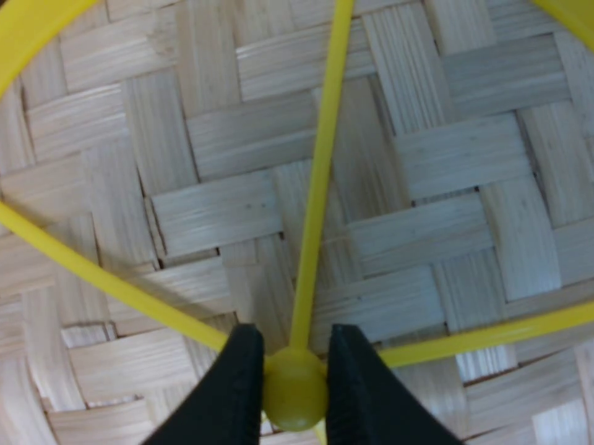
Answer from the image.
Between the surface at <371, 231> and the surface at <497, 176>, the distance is 3 cm.
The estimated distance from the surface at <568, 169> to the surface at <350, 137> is 5 cm.
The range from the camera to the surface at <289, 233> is 12 cm.
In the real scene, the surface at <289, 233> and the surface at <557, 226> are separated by 6 cm, point to point.
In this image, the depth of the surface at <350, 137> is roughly 12 cm.
